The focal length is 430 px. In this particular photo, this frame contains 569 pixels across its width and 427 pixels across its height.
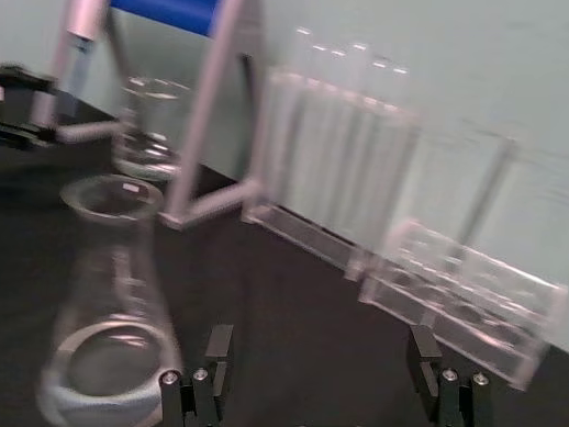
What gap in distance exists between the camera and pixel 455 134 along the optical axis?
1.382ft

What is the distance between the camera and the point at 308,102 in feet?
1.558

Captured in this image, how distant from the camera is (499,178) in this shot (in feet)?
1.336

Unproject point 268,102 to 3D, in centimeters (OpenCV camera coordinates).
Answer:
(-1.7, -12.0, 46.5)

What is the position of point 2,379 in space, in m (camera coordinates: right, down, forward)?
(-0.182, 0.107, 0.289)

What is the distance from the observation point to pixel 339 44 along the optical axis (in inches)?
18.50

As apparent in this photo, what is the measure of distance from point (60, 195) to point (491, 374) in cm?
47.8

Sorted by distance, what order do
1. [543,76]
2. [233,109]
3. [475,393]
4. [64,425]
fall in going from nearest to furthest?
[475,393] → [64,425] → [543,76] → [233,109]

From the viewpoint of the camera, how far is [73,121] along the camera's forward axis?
70.3 centimetres

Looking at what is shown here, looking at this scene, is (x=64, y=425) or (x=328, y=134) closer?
(x=64, y=425)

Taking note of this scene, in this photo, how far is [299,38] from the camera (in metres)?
0.432

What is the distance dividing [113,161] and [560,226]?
54.3 centimetres

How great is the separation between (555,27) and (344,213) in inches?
11.07

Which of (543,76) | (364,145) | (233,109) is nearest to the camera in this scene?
(543,76)

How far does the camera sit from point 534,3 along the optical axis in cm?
35.0

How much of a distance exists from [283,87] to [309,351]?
27.0 cm

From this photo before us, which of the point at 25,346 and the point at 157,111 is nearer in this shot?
the point at 25,346

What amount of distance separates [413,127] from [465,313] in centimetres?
19.4

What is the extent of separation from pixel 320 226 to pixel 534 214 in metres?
0.243

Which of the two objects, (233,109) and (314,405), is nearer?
(314,405)

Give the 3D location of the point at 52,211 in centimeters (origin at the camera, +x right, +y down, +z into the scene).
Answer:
(-24.7, -0.3, 46.7)

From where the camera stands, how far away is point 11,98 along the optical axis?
715 mm

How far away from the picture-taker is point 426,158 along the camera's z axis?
0.446 meters
